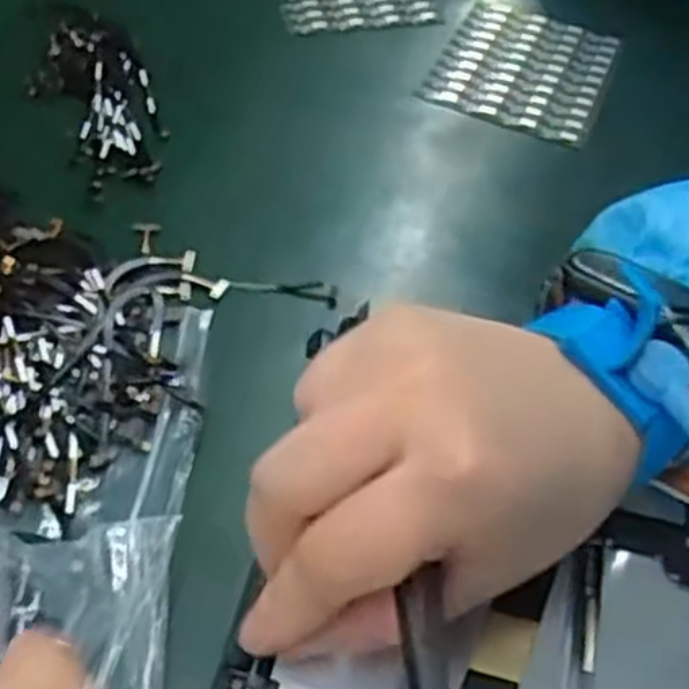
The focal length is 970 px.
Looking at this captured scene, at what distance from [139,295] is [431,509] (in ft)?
0.593

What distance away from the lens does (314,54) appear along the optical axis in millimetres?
479

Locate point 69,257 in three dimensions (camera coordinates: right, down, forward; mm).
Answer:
(-106, -34, 372)

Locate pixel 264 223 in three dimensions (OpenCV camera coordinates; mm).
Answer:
(-33, -50, 394)

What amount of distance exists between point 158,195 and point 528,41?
0.223 metres

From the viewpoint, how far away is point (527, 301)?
1.257ft

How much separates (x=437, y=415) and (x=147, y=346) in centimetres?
15.5

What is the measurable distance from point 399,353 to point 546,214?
0.203 metres

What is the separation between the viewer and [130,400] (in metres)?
0.331

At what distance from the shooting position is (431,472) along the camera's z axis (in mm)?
217

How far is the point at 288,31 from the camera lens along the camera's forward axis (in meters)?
0.493

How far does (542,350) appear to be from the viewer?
262 mm

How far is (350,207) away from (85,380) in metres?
0.138

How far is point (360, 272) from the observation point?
383mm

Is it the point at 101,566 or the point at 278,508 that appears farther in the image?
the point at 101,566

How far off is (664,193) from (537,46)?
21.8cm

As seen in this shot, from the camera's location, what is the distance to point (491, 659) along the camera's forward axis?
0.270 meters

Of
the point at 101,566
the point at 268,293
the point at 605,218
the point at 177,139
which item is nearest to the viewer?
the point at 101,566

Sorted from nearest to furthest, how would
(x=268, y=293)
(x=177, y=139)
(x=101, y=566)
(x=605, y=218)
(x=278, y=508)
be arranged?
(x=278, y=508)
(x=101, y=566)
(x=605, y=218)
(x=268, y=293)
(x=177, y=139)

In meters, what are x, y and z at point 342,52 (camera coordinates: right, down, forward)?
(-0.001, -0.149, 0.481)

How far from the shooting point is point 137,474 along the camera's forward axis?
12.47 inches

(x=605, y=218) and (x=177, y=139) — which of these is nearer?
(x=605, y=218)
